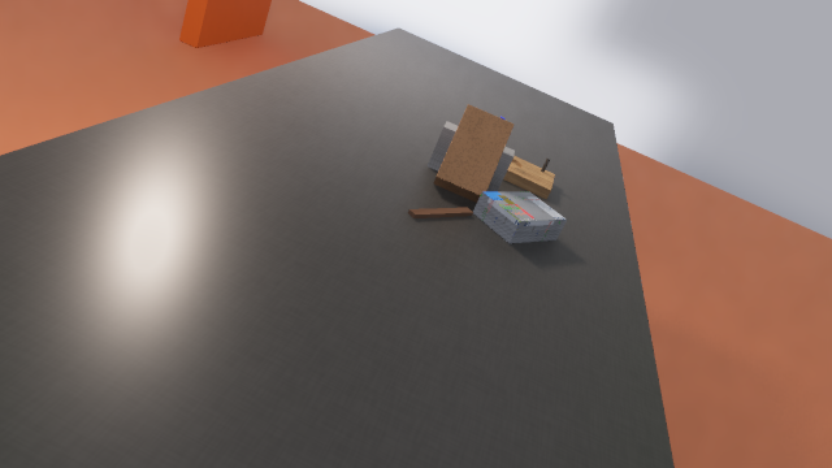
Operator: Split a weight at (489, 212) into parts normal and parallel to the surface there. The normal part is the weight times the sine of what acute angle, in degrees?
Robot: 0
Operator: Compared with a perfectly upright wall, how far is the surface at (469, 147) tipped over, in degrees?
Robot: 41
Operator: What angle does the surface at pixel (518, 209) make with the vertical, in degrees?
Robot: 89
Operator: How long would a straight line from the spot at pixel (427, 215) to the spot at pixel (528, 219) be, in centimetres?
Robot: 12.9
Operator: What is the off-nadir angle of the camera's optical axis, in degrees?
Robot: 65
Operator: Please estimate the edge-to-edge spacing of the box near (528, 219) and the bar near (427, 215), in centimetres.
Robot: 0.7
